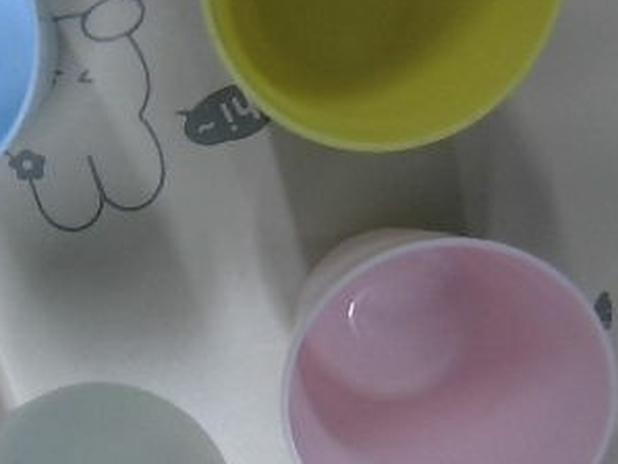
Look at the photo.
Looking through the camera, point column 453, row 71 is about 243 mm away.
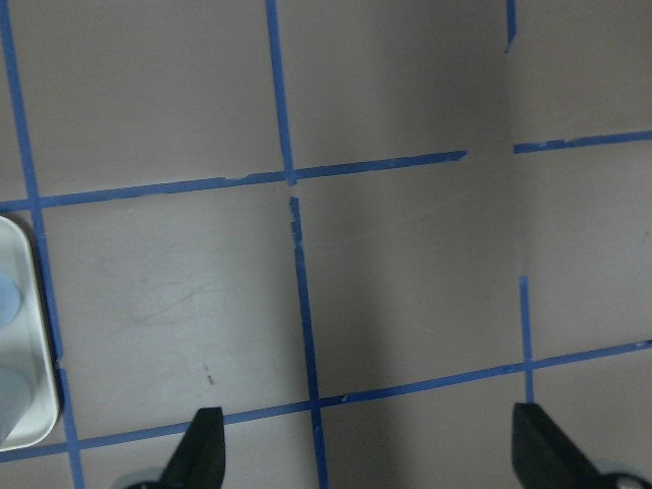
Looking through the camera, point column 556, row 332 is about 528 mm away.
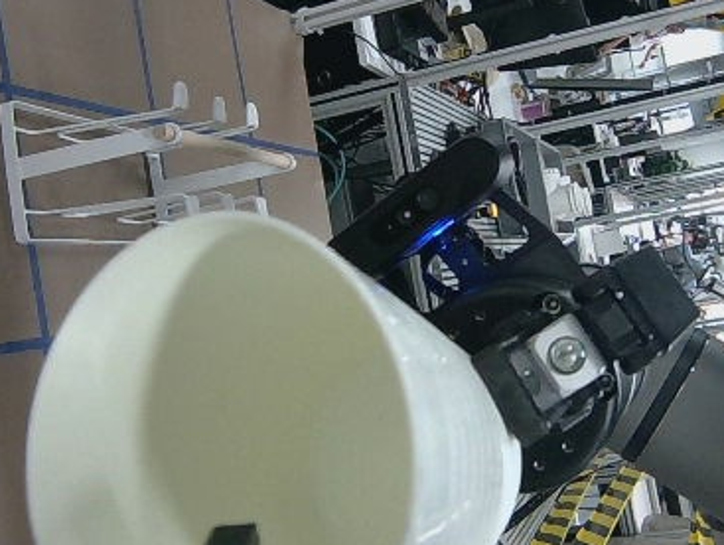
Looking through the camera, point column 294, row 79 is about 1494 mm away.
